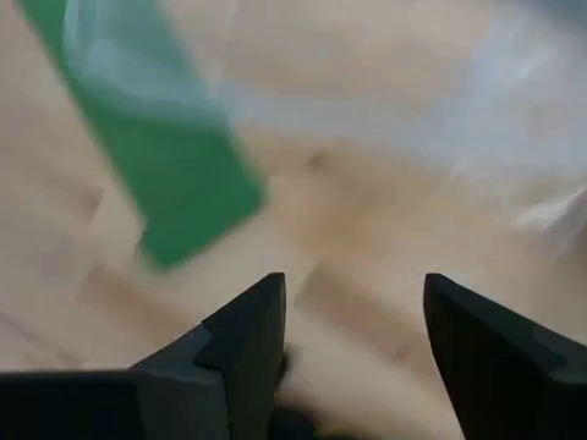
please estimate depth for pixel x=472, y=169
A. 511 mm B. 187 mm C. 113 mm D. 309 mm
D
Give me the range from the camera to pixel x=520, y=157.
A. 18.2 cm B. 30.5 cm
B
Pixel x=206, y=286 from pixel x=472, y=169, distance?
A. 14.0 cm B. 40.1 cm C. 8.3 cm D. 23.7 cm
D
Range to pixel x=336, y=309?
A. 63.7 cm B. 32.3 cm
B
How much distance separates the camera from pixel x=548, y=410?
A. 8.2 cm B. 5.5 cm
B
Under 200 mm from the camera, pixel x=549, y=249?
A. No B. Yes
A
